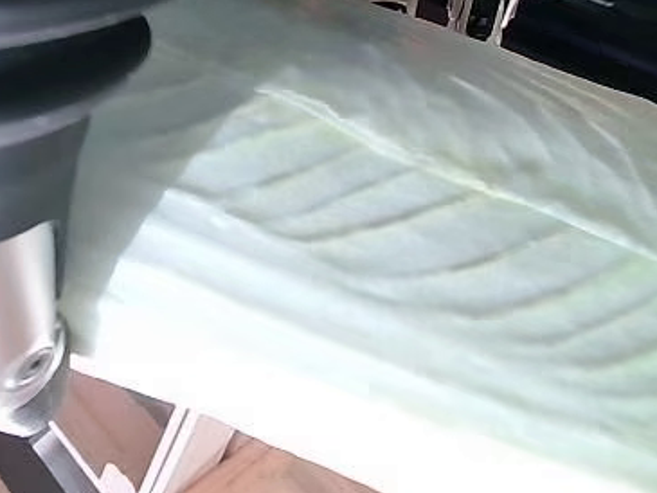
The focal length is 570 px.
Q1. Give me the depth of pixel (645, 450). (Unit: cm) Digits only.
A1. 9.3

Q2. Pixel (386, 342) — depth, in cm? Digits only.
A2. 9.2

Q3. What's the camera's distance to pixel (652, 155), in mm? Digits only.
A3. 101

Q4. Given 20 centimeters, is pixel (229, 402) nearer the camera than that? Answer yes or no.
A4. Yes.

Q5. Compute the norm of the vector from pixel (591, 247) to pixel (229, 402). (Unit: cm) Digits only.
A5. 6.6

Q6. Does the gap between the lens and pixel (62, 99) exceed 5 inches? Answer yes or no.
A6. No.

